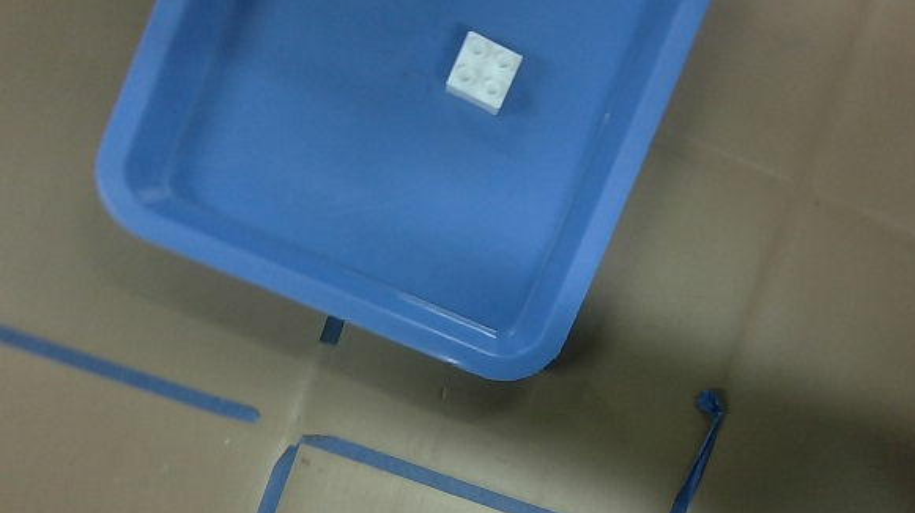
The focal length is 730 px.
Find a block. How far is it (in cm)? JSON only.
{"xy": [484, 70], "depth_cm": 40.0}
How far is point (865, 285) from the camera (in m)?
0.458
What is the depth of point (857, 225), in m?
0.454
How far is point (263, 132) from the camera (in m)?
0.411
